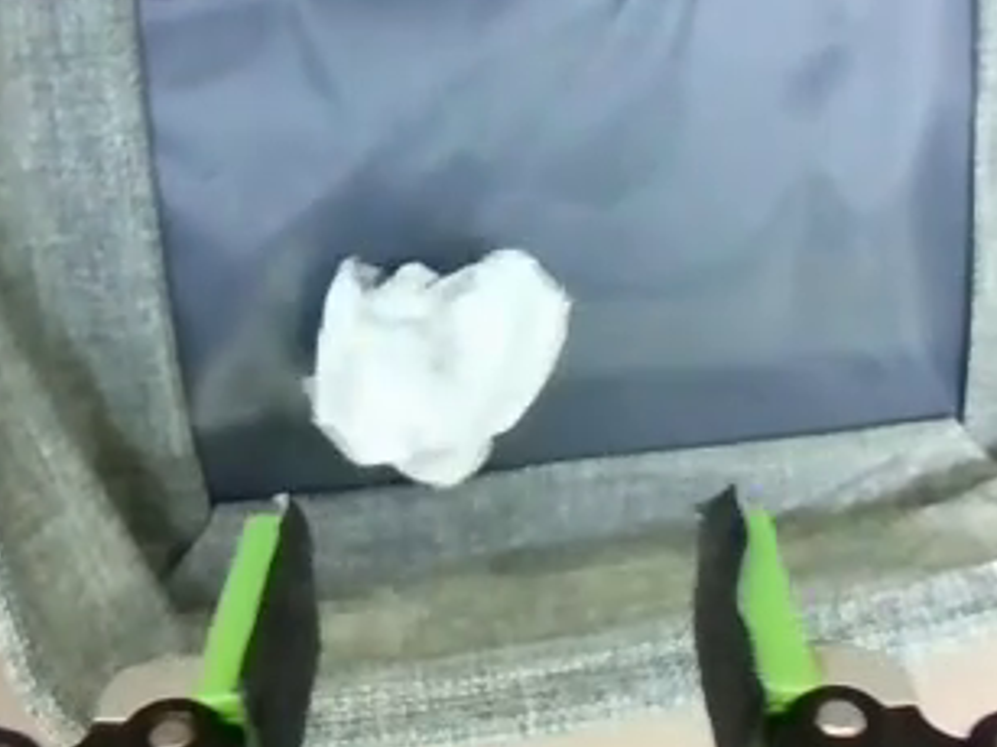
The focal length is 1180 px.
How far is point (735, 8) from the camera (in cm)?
27.9
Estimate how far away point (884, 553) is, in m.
0.280
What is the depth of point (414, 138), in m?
0.281
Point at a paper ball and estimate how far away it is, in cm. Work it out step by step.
Location: (433, 365)
Edges: (320, 333), (542, 382)
Span in pixels = √((542 - 320)² + (382 - 333)²) = 227 px
Actual span ≈ 5.4 cm
Depth = focal length · actual span / span in pixels = 1180 · 5.4 / 227 = 28.1 cm
